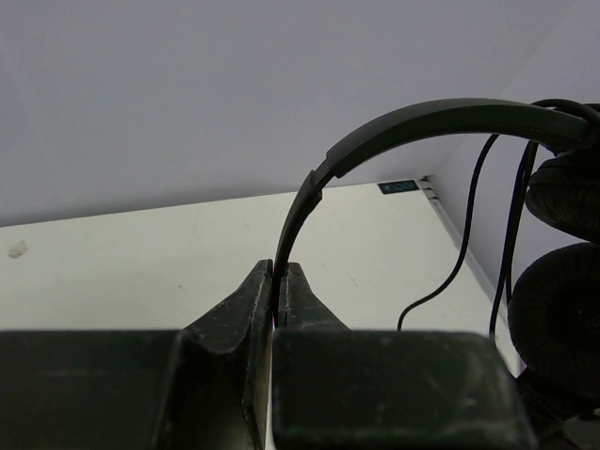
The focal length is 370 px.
Give me the range from the camera to the thin headband located at 423,117. I need it in cm. Answer: 10.4 cm.
Checking: how far is point 211,254 from my camera right now? I need it in cm. Answer: 66.8 cm.
Range to point 149,293? I need it in cm. Answer: 60.1 cm.
Find the depth of point 154,282. I need it in cm. Answer: 61.4 cm.
please estimate depth for point 76,35
I need it in cm. Answer: 40.6 cm.
Please tell me the depth of point 230,354 as seen from the camera. I need it in cm. Answer: 5.2 cm.
